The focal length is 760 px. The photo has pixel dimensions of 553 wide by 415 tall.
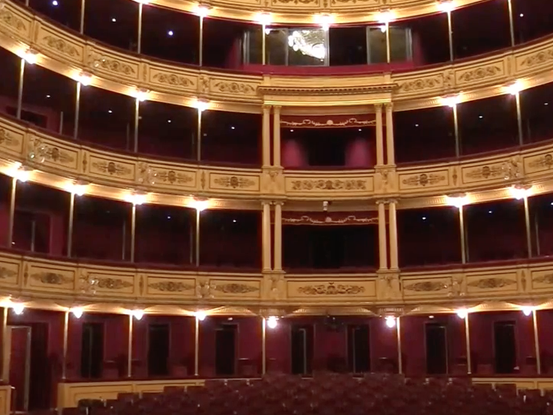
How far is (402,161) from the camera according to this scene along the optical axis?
1141 inches

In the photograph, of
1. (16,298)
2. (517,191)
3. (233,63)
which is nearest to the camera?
(16,298)

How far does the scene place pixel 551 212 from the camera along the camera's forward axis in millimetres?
26074

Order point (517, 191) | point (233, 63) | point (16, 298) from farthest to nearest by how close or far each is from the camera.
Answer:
point (233, 63) → point (517, 191) → point (16, 298)

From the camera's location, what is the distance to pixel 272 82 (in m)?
27.1

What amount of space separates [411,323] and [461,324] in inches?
66.6

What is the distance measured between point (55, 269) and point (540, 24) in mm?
18853

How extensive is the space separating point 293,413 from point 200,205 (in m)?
13.0

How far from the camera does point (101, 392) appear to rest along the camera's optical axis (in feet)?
74.0

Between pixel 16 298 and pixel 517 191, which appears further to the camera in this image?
pixel 517 191

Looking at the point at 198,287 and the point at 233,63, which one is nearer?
the point at 198,287

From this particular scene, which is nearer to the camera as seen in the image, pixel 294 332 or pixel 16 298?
pixel 16 298

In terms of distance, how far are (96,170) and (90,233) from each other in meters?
3.71

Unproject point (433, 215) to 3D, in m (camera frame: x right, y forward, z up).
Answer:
(5.81, 27.95, -0.30)

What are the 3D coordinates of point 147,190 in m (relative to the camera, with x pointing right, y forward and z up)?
(-4.19, 24.67, 0.54)

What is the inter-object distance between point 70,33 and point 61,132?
3.83 meters

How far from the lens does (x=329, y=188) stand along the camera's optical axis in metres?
26.3

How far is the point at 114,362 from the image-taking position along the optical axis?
946 inches

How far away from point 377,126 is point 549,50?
6.17m

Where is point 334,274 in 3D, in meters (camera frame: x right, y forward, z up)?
(1.93, 25.22, -2.23)

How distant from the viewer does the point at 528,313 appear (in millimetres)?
24208

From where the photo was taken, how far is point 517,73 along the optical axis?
24608 mm

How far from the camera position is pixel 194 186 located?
25.6 m
